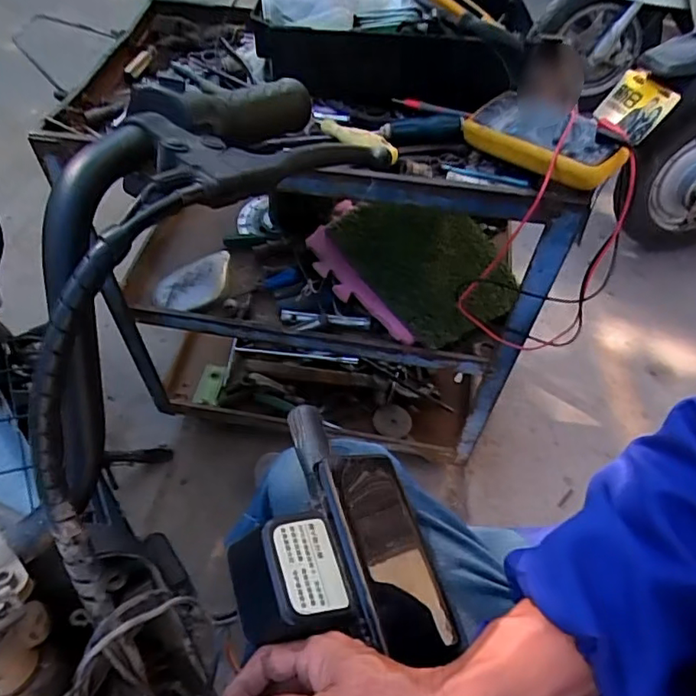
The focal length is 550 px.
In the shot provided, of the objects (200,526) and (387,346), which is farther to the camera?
(200,526)

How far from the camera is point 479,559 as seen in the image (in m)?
0.462

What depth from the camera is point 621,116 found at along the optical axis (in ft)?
4.345

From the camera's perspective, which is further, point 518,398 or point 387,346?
point 518,398

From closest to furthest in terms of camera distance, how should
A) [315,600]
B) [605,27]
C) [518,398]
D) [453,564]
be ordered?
[315,600]
[453,564]
[518,398]
[605,27]

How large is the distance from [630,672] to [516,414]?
0.941 metres

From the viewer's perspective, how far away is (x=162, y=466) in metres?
1.124

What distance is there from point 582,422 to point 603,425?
0.044 meters

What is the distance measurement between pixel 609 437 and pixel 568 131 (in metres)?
0.788

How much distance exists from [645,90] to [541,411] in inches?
29.70

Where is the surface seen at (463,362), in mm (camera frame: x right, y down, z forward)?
(173, 22, 832)

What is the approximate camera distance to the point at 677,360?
1.304 metres

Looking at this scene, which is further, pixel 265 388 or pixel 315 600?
pixel 265 388

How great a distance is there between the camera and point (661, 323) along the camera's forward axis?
141.9 cm

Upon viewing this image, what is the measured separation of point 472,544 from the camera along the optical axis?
0.473 metres

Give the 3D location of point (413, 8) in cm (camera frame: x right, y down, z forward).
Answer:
(7.4, -38.5, 64.0)

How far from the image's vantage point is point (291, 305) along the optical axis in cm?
89.5

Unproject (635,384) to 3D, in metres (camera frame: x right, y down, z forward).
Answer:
(0.641, 0.082, 1.253)

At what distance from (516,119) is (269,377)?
67.0 cm

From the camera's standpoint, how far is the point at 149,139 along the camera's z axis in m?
0.284

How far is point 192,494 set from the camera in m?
1.100

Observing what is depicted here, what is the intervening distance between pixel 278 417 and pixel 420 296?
1.284 ft

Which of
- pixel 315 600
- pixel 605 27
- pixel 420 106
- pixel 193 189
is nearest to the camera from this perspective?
pixel 193 189
